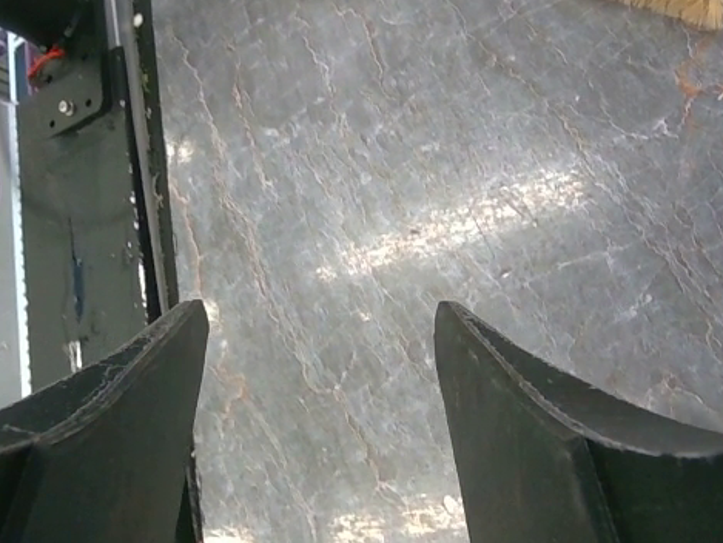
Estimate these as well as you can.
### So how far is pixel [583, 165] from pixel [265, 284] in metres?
0.18 metres

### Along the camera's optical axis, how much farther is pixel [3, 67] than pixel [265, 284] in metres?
0.14 metres

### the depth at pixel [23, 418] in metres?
0.08 metres

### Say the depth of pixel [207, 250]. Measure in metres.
0.37 metres

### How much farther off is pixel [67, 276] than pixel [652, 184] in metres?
0.15 metres

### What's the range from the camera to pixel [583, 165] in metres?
0.28 metres

